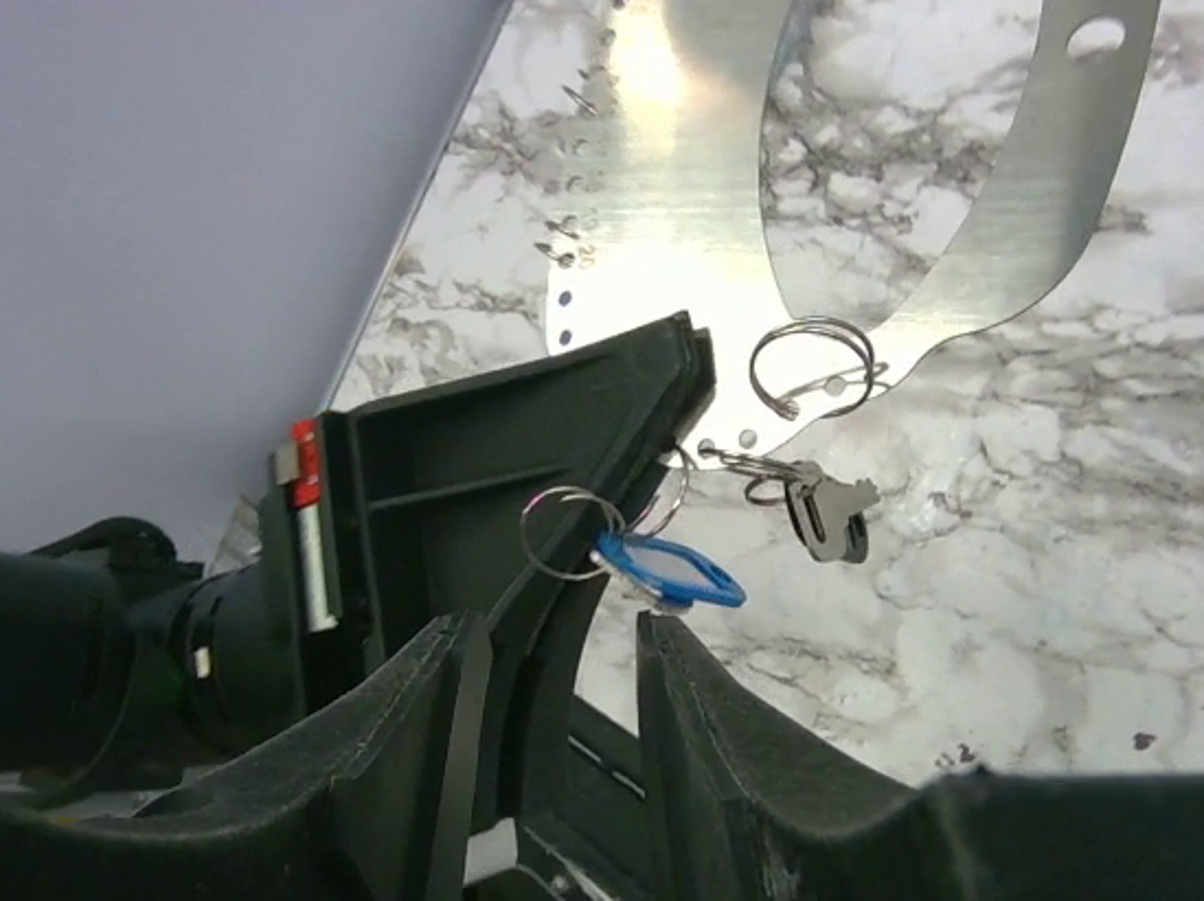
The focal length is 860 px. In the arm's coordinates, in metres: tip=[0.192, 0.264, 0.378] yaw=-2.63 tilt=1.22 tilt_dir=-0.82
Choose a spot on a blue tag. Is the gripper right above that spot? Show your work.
Blue tag: at (674, 573)
Going straight down, the gripper lands at: (965, 724)
Offset right in the image ≈ -0.001 m
Offset up in the image ≈ 0.020 m
Image right, in the arm's axes = (cos(yaw), sin(yaw)) = (cos(-2.63), sin(-2.63)) = (-0.872, -0.490)
Image up, in the arm's axes = (-sin(yaw), cos(yaw)) = (0.490, -0.872)
Move = offset right × image right + offset up × image up = -0.001 × (-0.872, -0.490) + 0.020 × (0.490, -0.872) = (0.011, -0.017) m
Goal = tip + move = (0.192, 0.264) + (0.011, -0.017) = (0.203, 0.247) m
Length of the move = √(0.011² + (-0.017)²) = 0.02025 m
Lined up (within 0.02 m)? 0.02025 ≥ 0.02, so no
